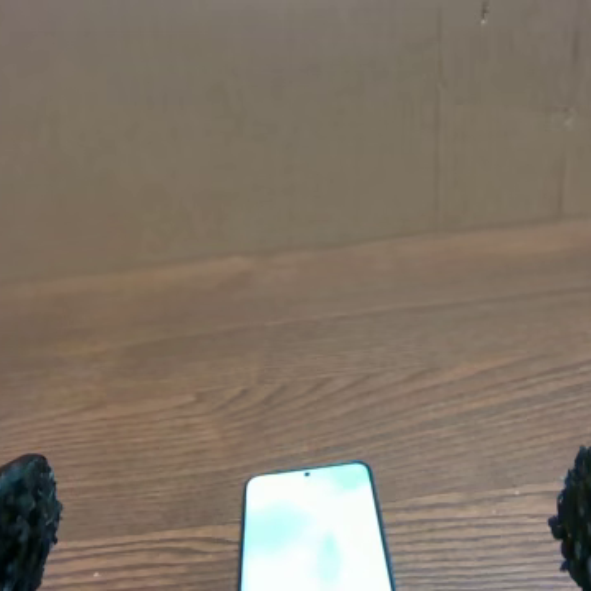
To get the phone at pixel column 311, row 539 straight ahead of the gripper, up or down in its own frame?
Down.
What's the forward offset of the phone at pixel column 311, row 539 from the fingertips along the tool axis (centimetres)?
12.4cm.
